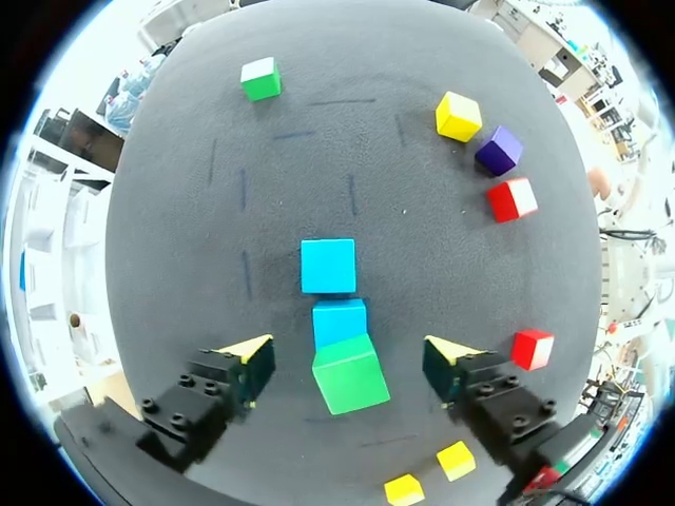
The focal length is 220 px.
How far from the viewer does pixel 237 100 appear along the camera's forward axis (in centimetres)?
15.8

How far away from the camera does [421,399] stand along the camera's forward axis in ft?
0.485

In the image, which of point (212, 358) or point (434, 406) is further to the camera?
point (434, 406)

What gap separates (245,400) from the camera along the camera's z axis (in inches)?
2.62

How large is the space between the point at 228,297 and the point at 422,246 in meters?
0.149

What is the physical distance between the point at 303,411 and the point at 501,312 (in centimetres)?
18.5

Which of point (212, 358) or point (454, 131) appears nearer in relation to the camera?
point (212, 358)

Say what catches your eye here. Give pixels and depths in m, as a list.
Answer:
- green cube (350, 373): 0.092 m

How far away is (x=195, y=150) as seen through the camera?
154 mm

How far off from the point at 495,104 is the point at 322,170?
221 millimetres

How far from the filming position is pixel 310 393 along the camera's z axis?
146 millimetres

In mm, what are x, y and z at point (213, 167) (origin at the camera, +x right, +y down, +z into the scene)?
(-115, -78, 154)

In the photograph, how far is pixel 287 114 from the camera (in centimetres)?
15.8

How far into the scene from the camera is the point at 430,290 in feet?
0.502

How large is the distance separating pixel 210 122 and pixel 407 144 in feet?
0.612

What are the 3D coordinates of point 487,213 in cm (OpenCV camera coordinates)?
(11.8, -3.7, 15.8)

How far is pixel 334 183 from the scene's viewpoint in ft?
0.510

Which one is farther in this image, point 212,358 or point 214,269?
point 214,269
